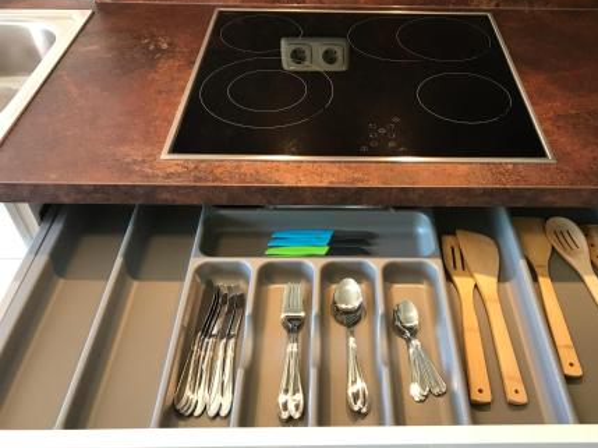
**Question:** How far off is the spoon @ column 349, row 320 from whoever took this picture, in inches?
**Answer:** 44.2 in.

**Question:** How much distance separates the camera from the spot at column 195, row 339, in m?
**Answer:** 1.085 m.

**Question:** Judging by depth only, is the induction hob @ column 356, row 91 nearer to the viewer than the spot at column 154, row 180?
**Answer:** No.

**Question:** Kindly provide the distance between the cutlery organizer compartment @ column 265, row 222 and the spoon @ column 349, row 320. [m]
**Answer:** 0.224 m.

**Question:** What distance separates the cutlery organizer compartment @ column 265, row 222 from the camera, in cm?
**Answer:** 123.5 cm.

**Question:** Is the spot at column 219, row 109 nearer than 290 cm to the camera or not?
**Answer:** Yes.

